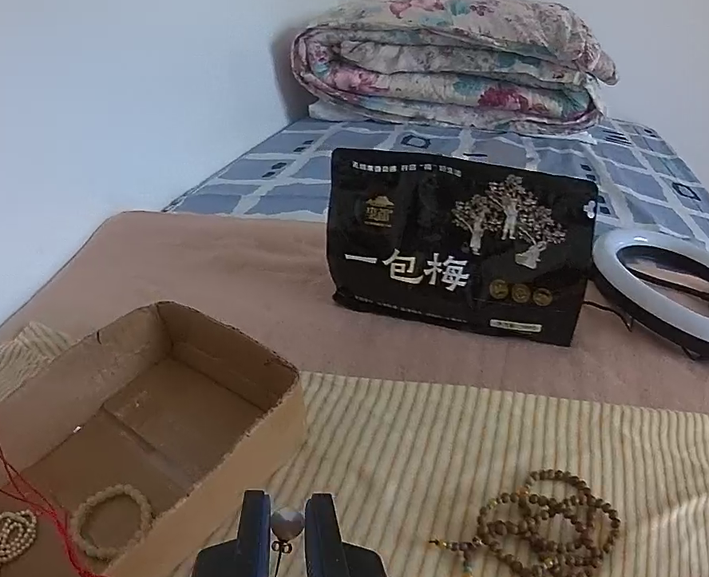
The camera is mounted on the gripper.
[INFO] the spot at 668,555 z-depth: 237 mm.
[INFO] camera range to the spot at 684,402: 354 mm.
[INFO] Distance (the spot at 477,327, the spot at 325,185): 421 mm.
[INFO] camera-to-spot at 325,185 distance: 776 mm.
